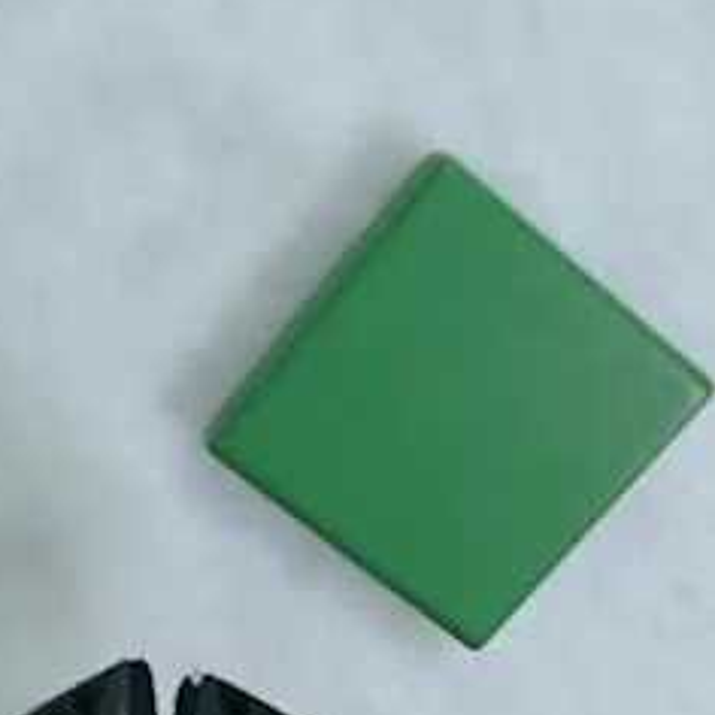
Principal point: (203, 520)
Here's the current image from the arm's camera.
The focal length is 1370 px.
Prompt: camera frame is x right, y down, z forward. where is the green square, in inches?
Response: [1.0, -0.5, 5.3]

